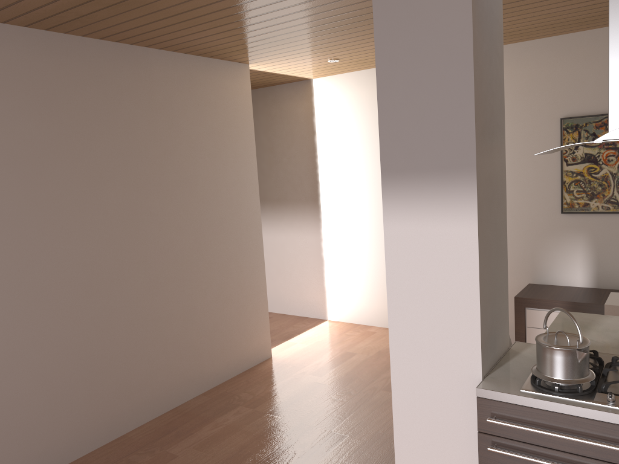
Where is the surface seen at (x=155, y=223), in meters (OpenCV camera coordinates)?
(-1.13, -0.06, 3.95)

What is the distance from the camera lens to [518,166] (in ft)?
15.5

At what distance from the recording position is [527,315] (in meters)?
4.34

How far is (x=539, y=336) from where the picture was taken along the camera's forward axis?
2.07 meters

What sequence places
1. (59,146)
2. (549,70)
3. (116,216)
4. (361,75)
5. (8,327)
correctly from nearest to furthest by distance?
(8,327) → (59,146) → (116,216) → (549,70) → (361,75)

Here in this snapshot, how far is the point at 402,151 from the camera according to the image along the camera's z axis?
2.17 meters

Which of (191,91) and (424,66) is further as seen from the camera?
(191,91)

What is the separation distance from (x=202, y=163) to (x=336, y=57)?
59.5 inches

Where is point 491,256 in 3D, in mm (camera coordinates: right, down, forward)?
(739, 100, 2181)

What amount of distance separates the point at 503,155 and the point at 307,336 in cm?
370

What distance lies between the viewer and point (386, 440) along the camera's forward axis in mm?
3450

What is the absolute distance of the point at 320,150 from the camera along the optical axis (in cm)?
588

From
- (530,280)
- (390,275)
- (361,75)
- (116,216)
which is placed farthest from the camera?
(361,75)

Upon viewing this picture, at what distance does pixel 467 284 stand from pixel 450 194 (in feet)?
1.17

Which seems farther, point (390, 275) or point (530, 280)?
point (530, 280)

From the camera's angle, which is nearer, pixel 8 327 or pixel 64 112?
pixel 8 327

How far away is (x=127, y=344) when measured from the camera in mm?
3770

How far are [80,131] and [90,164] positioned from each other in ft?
0.71

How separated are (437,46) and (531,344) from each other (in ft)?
4.61

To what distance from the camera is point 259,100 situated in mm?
6272

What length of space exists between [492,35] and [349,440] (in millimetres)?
2564

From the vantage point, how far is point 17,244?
124 inches

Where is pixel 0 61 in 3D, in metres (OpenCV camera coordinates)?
(-1.75, -0.97, 3.04)
